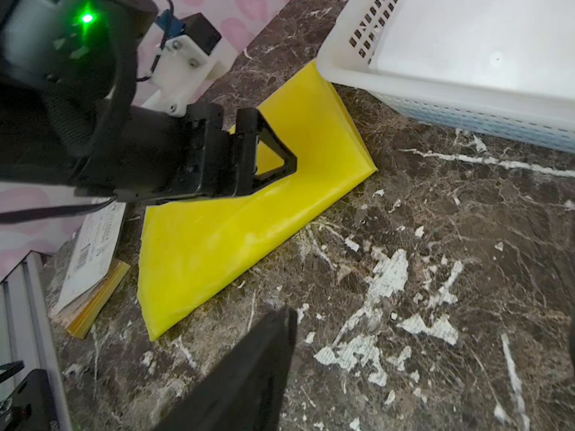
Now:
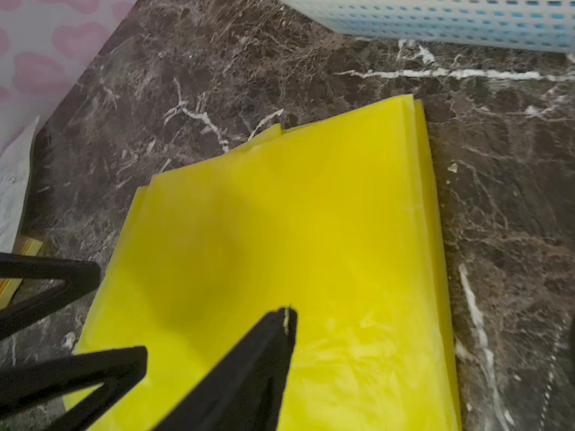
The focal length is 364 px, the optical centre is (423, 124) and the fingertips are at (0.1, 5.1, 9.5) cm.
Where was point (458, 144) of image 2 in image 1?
[505, 226]
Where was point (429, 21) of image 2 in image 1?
[485, 123]
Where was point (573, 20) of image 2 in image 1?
out of view
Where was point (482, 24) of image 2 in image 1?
[531, 131]
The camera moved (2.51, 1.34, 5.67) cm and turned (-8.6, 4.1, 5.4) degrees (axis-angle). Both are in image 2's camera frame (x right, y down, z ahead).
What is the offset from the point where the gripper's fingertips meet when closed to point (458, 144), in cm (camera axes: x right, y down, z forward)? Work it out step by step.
Same point in image 1: (505, 226)
Lens distortion: small
With the camera's turn undone = (505, 226) rotated by (8.6, -4.1, -5.4) degrees = (482, 162)
Disparity in x = 482 - 458 = 24 px
Pixels from centre = 482 - 423 = 59 px
Depth = (focal length * move right - pixels from centre * move ahead) / disparity = (364 * 2.51 - 59 * 5.67) / 24 = (913.64 - 334.53) / 24 = 579.11 / 24 = 24.1 cm
Right of the camera = (x - centre x) * depth / focal length = (458 - 423) * 24.1 / 364 = 2.3 cm
Down from the camera = (y - centre y) * depth / focal length = (144 - 124) * 24.1 / 364 = 1.3 cm
From the fingertips = (right, down, depth) - fingertips = (2.3, 1.3, 24.1) - (0.1, 5.1, 9.5) = (2.2, -3.8, 14.6) cm
Would closing now pinch that exact spot? no
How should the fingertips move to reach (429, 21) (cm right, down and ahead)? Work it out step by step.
Same point in image 1: (485, 123)
Lens distortion: small, but non-square pixels can throw off triangulation
Depth ~ 24.4 cm
Right of the camera ~ 0.4 cm
Down from the camera ~ -6.4 cm
From the fingertips = (right, down, depth) - fingertips = (0.4, -6.4, 24.4) - (0.1, 5.1, 9.5) = (0.3, -11.5, 14.9) cm
Would closing now pinch that exact spot? no
